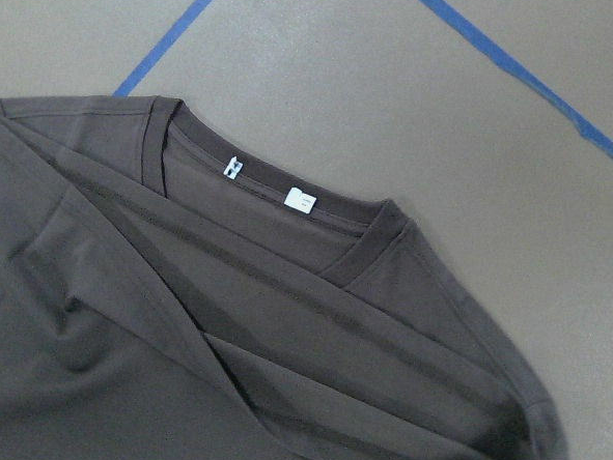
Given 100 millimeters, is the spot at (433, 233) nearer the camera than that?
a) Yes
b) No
b)
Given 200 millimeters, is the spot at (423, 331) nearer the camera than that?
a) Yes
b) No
b)
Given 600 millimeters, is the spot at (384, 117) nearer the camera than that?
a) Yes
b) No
a)
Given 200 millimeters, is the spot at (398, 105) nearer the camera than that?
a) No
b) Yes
a)
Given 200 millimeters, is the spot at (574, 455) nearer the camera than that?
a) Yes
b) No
b)
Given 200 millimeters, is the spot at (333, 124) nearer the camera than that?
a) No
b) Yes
a)
